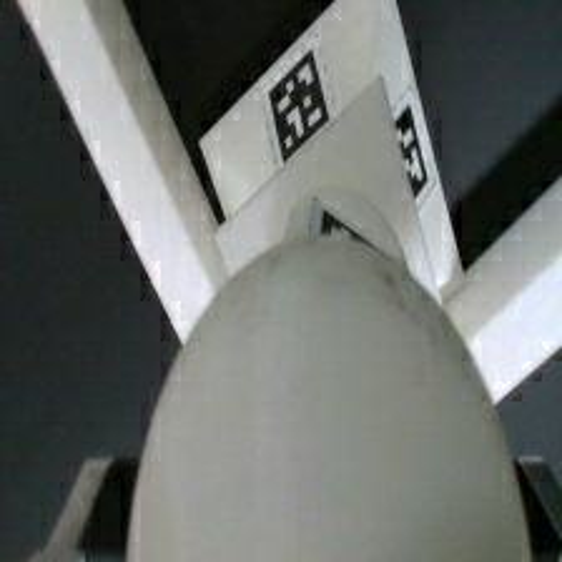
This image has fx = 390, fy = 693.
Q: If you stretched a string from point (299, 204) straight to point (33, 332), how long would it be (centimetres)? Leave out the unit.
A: 16.8
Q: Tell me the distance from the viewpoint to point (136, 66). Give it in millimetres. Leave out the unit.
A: 152
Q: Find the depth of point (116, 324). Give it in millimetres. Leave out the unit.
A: 204
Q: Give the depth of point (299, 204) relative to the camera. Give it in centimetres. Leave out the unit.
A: 11.7
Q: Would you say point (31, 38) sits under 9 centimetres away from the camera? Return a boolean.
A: false
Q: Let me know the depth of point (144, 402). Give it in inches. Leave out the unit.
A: 8.4
